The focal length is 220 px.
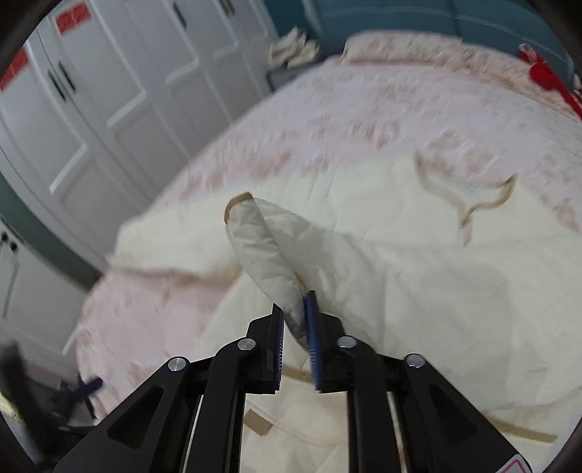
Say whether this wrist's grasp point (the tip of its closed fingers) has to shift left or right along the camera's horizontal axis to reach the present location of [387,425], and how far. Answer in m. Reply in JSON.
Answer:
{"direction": "right", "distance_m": 0.022}

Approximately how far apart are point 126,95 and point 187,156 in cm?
53.5

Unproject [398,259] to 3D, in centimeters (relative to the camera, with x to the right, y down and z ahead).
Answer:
(11.3, 1.6, 21.9)

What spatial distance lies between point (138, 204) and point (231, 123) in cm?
78.7

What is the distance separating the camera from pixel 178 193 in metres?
0.51

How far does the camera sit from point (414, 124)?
0.39 meters

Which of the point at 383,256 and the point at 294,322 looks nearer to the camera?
the point at 294,322

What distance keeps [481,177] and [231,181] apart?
0.48m

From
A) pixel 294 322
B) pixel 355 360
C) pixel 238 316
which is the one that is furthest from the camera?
pixel 238 316

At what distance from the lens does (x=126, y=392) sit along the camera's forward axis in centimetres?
22.9

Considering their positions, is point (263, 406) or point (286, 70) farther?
point (286, 70)

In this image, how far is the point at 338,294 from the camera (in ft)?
0.71

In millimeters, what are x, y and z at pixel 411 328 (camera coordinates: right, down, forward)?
(107, 75, 172)

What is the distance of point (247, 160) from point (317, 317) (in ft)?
1.55

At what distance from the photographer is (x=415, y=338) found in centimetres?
16.7

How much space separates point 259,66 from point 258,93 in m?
0.25

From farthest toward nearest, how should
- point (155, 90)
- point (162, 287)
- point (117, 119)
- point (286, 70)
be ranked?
point (286, 70) > point (155, 90) > point (117, 119) > point (162, 287)

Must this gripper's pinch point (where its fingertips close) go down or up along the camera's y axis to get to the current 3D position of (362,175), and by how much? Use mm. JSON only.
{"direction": "up", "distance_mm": 150}

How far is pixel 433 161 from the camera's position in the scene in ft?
1.03

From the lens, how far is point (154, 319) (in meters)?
0.30

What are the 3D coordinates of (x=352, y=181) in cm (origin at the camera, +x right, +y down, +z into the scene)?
(9.6, -10.1, 34.2)

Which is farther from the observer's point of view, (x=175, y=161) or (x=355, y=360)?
(x=175, y=161)

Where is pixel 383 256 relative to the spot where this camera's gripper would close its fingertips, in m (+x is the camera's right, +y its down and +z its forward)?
(0.097, -0.024, 0.099)

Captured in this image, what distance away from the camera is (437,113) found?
393 mm

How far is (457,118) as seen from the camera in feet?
1.20

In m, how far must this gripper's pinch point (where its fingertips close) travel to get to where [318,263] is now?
0.12

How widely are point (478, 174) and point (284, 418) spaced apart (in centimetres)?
44.1
